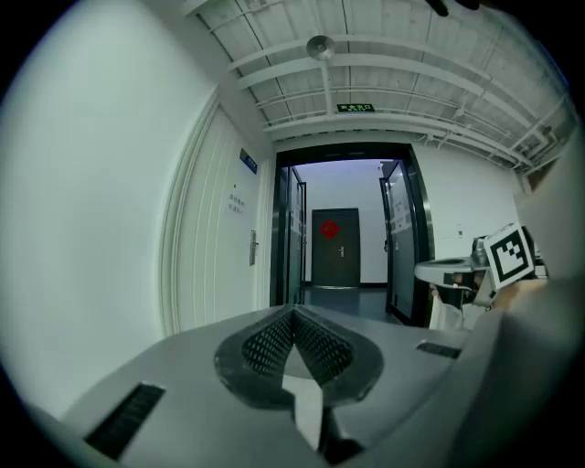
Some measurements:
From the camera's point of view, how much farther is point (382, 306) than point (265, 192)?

1.9 ft

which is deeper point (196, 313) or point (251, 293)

Point (251, 293)

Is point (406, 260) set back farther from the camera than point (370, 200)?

Nope

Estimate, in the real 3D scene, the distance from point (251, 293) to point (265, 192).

3.6 ft

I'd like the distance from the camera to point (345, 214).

13.4 ft

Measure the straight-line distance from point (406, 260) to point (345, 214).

9.0 ft

